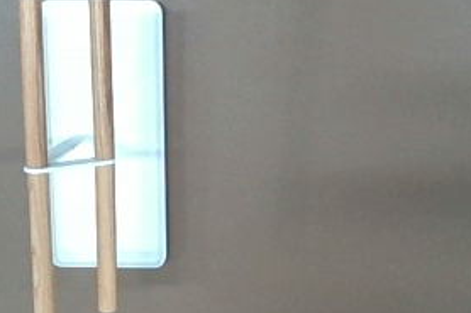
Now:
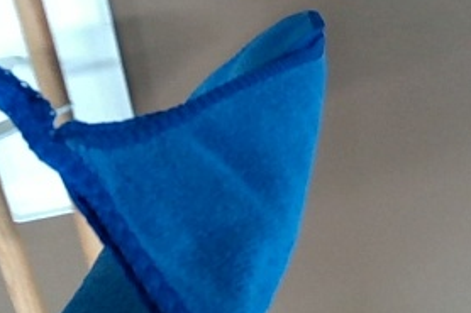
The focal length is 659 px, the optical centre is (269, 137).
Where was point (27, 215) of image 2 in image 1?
[66, 263]
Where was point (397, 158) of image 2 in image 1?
[377, 279]
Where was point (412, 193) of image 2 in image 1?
out of view
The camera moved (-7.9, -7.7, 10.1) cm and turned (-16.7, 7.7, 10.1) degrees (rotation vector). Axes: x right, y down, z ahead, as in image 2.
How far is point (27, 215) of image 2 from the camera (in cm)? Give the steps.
Same point in image 1: (66, 263)
Lens distortion: small
Corrected for the turn = (66, 263) rotated by (16.7, -7.7, -10.1) degrees = (-21, 114)
Shift in y = 114 - 215 = -101 px
Pixels from centre = 114 - 137 = -23 px
Depth = (focal length * move down - pixels from centre * move ahead) / shift = (659 * (-7.7) - (-23) * 10.1) / (-101) = (-5074.3 - (-232.3)) / (-101) = -4842 / (-101) = 47.9 cm
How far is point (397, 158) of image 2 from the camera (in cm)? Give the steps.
Same point in image 1: (377, 279)
Lens distortion: small
Corrected for the turn = (377, 279) rotated by (16.7, -7.7, -10.1) degrees = (292, 72)
Shift in x = 292 - 397 = -105 px
Pixels from centre = 292 - 269 = 23 px
Depth = (focal length * move right - pixels from centre * move ahead) / shift = (659 * (-7.9) - 23 * 10.1) / (-105) = (-5206.1 - 232.3) / (-105) = -5438.4 / (-105) = 51.8 cm
